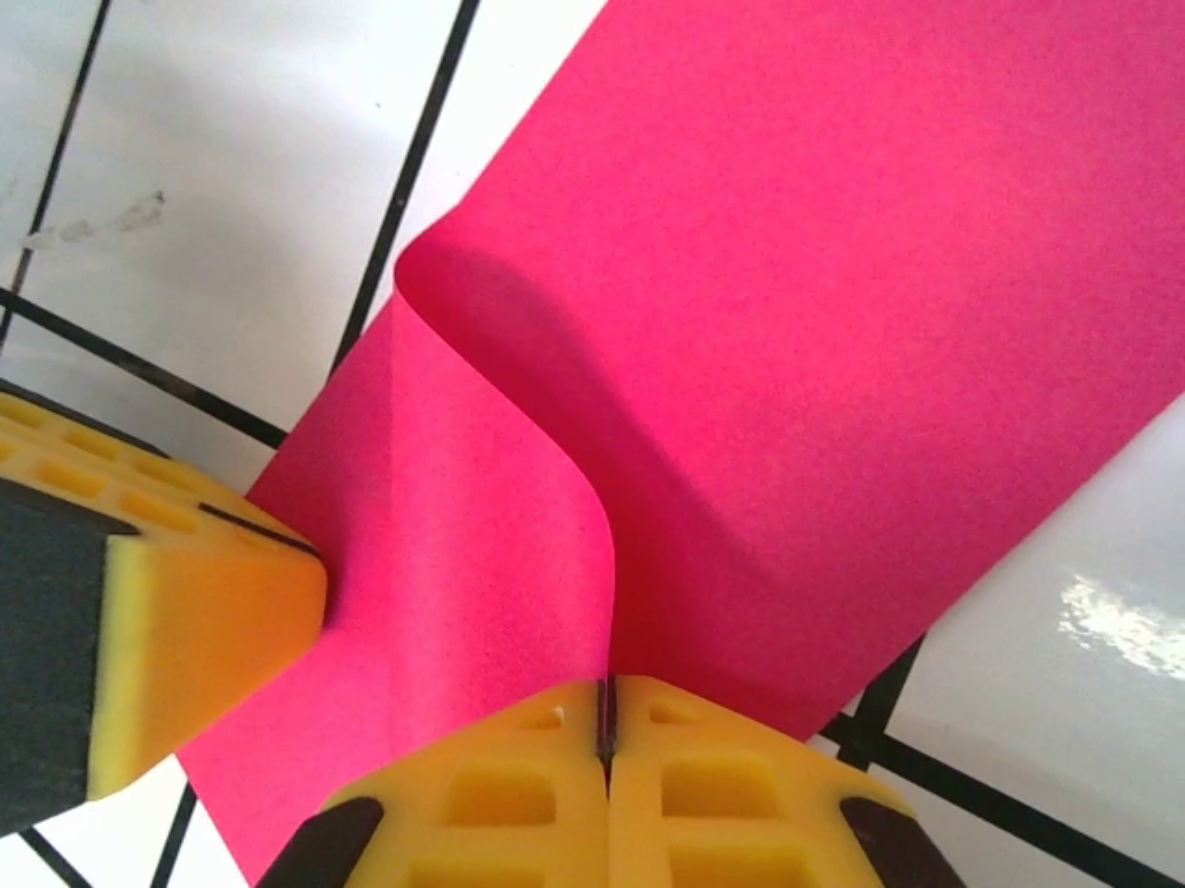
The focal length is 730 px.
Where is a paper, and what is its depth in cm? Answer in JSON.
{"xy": [817, 278], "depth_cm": 9.7}
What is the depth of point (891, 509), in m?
0.092
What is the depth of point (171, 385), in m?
0.146
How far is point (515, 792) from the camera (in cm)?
7.1
